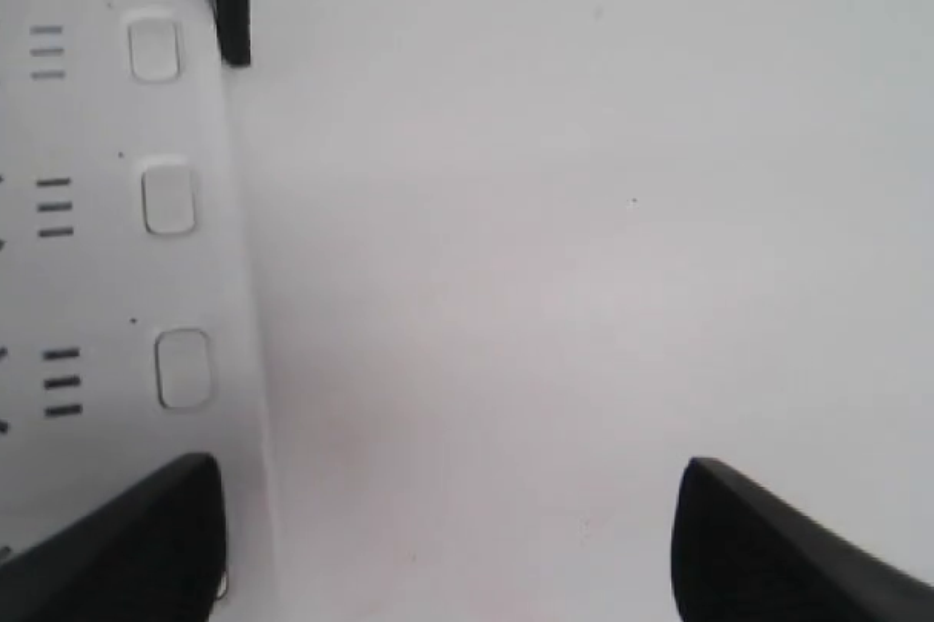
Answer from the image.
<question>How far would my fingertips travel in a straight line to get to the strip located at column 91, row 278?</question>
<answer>0.108 metres</answer>
